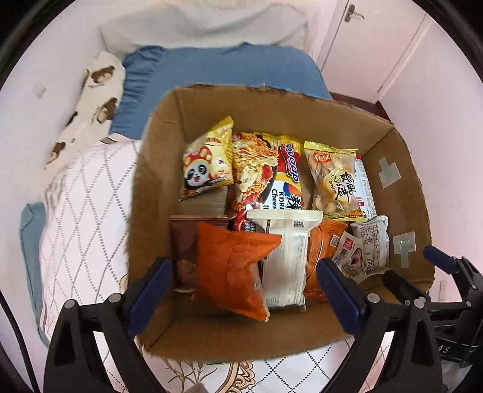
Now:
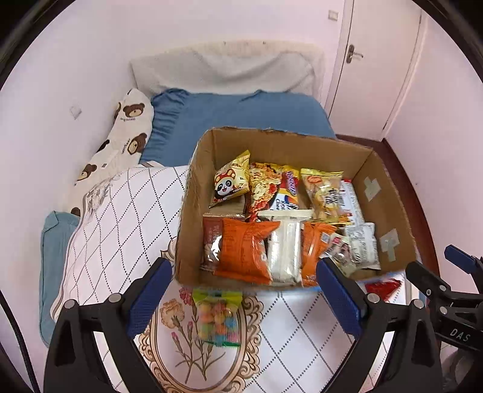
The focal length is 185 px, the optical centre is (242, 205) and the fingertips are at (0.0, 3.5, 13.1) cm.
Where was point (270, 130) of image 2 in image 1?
[265, 88]
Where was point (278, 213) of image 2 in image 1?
[276, 214]
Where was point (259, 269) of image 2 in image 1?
[251, 303]
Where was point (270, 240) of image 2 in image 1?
[265, 258]
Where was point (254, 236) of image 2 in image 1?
[241, 253]
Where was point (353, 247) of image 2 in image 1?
[365, 251]
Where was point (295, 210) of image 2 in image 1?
[299, 208]
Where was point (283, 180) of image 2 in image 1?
[281, 160]
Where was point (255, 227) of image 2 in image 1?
[243, 240]
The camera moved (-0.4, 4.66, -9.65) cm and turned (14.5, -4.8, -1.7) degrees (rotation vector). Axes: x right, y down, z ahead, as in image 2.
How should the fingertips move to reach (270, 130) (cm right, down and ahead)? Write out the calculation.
Same point in image 1: (265, 88)
Lens distortion: too large to triangulate
Depth by eye ~ 29.7 cm
Right of the camera ~ 4.8 cm
Down from the camera ~ -12.8 cm
Offset = (right, down, depth) - fingertips = (4.8, -12.8, 29.7) - (0.0, 3.5, 13.1) = (4.8, -16.3, 16.6) cm
Between the fingers? no
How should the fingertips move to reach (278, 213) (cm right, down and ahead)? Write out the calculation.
Same point in image 1: (276, 214)
Lens distortion: small
Without the rotation = (276, 214) rotated by (-14.5, 4.8, 1.7) degrees = (293, 265)
Shift in y = 265 - 213 = 52 px
Pixels from centre = 265 - 205 = 60 px
Depth = (focal length * move down - pixels from centre * move ahead) / shift = (185 * 4.66 - 60 * (-9.65)) / 52 = (862.1 - (-579)) / 52 = 1441.1 / 52 = 27.7 cm
Right of the camera = (x - centre x) * depth / focal length = (278 - 242) * 27.7 / 185 = 5.4 cm
Down from the camera = (y - centre y) * depth / focal length = (213 - 205) * 27.7 / 185 = 1.2 cm
Offset = (right, down, depth) - fingertips = (5.4, 1.2, 27.7) - (0.0, 3.5, 13.1) = (5.4, -2.3, 14.6) cm
Between the fingers? no
